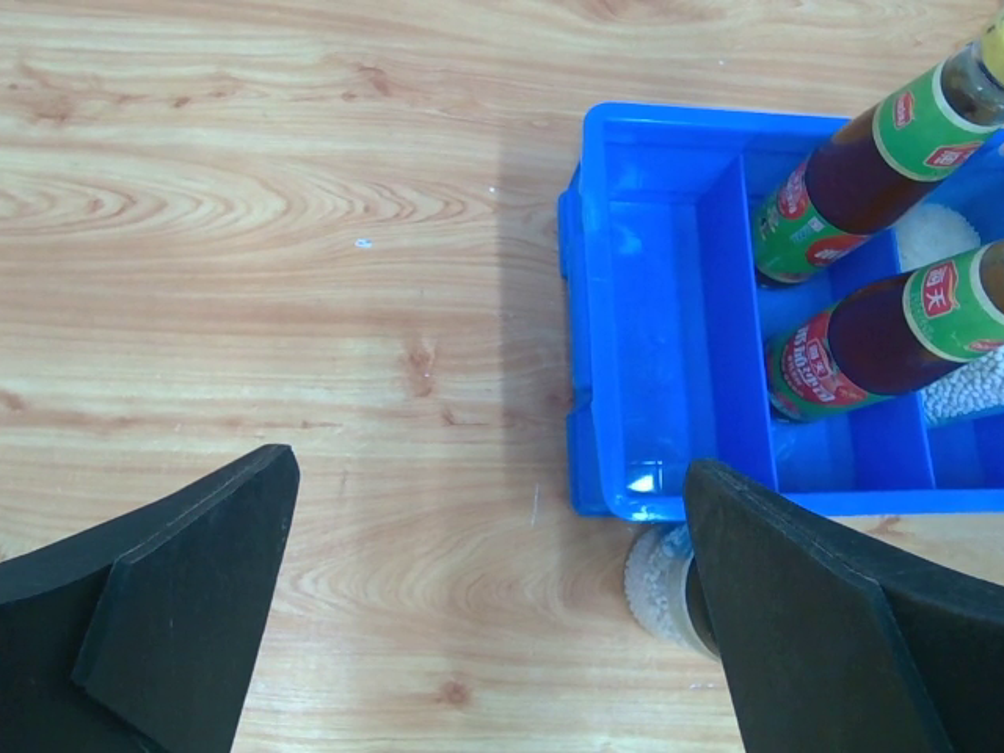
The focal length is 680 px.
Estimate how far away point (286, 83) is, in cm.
40.1
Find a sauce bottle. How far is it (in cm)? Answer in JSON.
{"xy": [873, 171], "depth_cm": 29.0}
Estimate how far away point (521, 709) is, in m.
0.34
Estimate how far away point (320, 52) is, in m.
0.41
